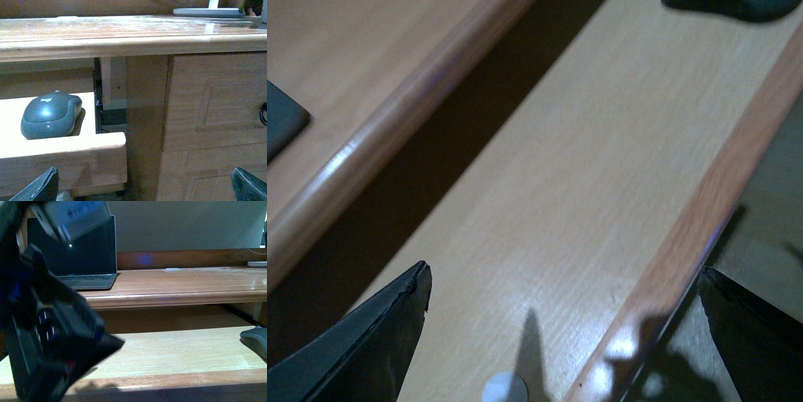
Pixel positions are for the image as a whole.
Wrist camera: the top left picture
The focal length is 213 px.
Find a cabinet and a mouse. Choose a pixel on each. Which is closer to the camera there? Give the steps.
Cabinet: pixel (221, 152), depth ≈ 46.8 cm
Mouse: pixel (51, 114), depth ≈ 21.0 cm
Comparison: 21.0 < 46.8
Answer: mouse
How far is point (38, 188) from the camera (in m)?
0.083
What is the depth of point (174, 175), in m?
0.489
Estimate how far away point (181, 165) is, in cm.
47.3
